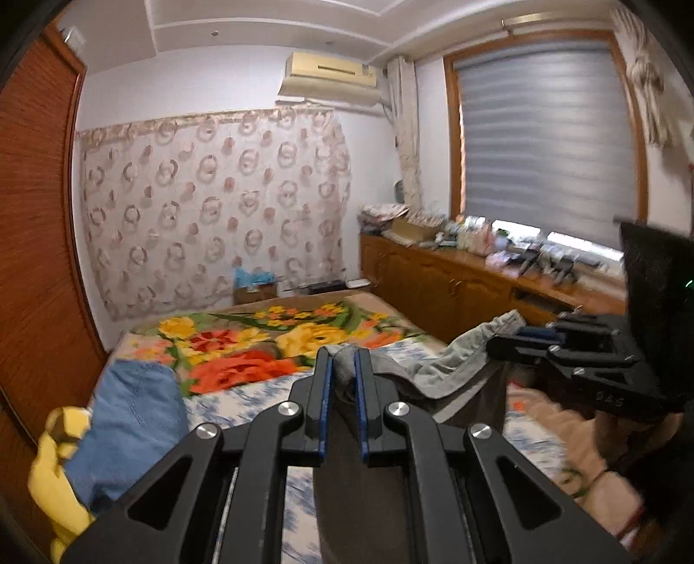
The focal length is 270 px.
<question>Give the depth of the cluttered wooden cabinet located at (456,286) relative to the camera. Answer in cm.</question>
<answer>It's about 154.4 cm away.</answer>
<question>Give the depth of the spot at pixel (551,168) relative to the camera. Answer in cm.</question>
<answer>It's about 117.5 cm away.</answer>
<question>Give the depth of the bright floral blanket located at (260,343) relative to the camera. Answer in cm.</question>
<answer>It's about 111.3 cm away.</answer>
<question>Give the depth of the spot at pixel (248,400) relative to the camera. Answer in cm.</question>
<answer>It's about 43.4 cm away.</answer>
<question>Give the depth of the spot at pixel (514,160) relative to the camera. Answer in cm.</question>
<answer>It's about 140.8 cm away.</answer>
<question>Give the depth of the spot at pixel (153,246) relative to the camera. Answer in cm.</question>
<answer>It's about 160.1 cm away.</answer>
